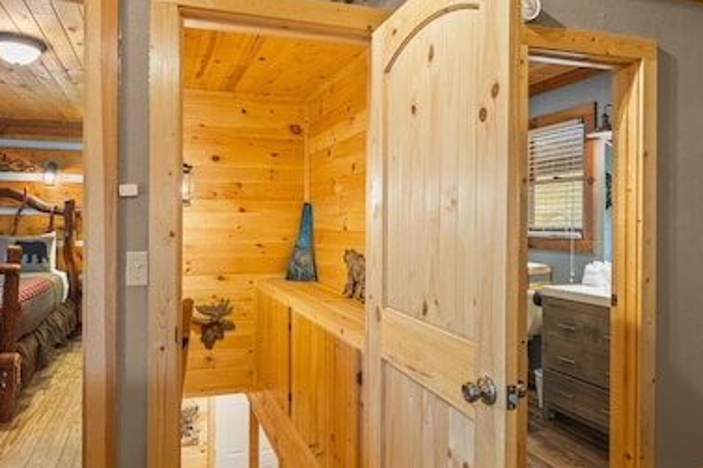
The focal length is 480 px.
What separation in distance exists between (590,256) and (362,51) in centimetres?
230

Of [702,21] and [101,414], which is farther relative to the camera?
[702,21]

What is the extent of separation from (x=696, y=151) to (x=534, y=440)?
1911mm

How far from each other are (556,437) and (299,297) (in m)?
1.86

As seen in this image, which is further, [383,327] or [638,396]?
[638,396]

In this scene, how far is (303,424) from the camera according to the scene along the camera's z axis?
319 cm

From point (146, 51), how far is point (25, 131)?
5.01 metres

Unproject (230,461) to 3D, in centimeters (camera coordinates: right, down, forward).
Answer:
(-123, 223, 468)

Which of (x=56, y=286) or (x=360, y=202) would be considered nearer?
(x=360, y=202)

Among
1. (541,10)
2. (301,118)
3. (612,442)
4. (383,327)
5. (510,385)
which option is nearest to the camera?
(510,385)

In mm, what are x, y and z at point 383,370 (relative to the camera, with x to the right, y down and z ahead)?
(97, 514, 1894)

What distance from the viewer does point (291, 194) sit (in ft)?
14.2

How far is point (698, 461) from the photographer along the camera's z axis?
2.70 metres

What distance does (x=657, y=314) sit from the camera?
8.38ft

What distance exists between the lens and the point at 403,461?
1.75 metres

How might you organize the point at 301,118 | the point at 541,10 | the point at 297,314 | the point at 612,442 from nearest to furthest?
the point at 541,10 < the point at 612,442 < the point at 297,314 < the point at 301,118

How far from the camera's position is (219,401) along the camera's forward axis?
4649 mm

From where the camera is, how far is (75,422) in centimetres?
300

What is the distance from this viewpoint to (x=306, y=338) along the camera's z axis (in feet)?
9.81

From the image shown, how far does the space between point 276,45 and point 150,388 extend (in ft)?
7.47

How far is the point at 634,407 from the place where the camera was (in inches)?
99.0

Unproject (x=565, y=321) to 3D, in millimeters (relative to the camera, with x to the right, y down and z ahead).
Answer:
(1303, 546, 3335)

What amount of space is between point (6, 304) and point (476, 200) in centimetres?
303
